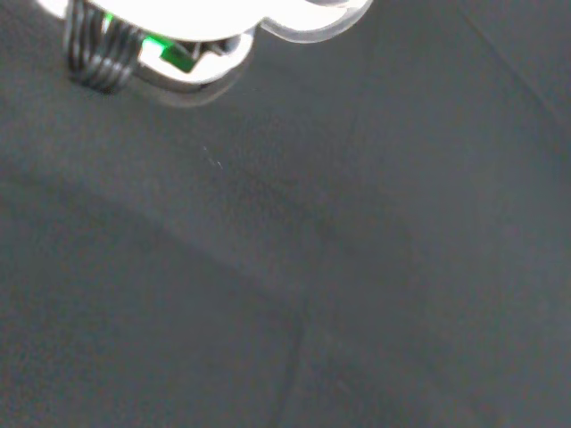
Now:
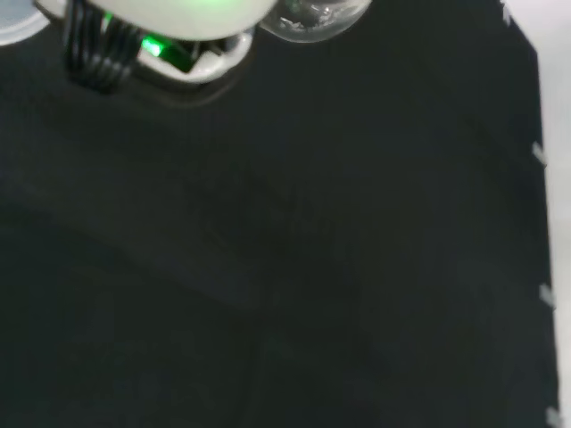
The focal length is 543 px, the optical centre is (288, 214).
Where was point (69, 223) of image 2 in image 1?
[104, 198]
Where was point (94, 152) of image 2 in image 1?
[130, 125]
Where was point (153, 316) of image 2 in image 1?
[193, 298]
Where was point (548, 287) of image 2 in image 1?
out of view
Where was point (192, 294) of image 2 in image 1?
[233, 276]
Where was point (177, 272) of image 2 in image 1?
[218, 253]
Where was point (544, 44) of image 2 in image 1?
out of view
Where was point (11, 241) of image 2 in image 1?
[43, 214]
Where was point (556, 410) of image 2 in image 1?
out of view
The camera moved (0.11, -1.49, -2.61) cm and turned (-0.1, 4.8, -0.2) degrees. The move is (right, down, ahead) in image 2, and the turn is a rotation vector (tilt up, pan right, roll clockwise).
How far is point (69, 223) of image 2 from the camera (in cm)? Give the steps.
Same point in image 1: (104, 198)
Lens distortion: small
With the camera's turn undone = (104, 198) rotated by (0.1, -4.8, 0.2) degrees = (52, 196)
Parallax in y = 196 - 223 = -27 px
Pixels from centre = 196 - 214 = -18 px
Depth = (focal length * move down - pixels from centre * move ahead) / parallax = (543 * (-1.49) - (-18) * (-2.61)) / (-27) = (-809.07 - 46.98) / (-27) = -856.05 / (-27) = 31.7 cm
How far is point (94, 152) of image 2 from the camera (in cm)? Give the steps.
Same point in image 1: (130, 125)
Lens distortion: small
With the camera's turn undone = (130, 125) rotated by (0.1, -4.8, 0.2) degrees = (80, 121)
Parallax in y = 121 - 152 = -31 px
Pixels from centre = 121 - 214 = -93 px
Depth = (focal length * move down - pixels from centre * move ahead) / parallax = (543 * (-1.49) - (-93) * (-2.61)) / (-31) = (-809.07 - 242.73) / (-31) = -1051.8 / (-31) = 33.9 cm
